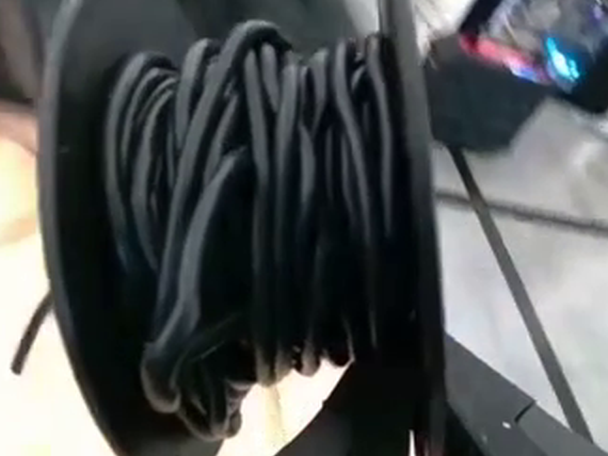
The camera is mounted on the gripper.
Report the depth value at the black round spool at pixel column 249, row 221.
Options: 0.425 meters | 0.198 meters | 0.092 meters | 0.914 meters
0.092 meters

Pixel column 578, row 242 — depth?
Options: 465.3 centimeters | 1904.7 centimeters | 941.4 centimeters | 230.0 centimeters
230.0 centimeters

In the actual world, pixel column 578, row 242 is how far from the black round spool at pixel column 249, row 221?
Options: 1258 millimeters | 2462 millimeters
2462 millimeters

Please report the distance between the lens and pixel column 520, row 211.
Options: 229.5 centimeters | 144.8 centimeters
229.5 centimeters

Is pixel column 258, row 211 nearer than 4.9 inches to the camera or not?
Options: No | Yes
Yes

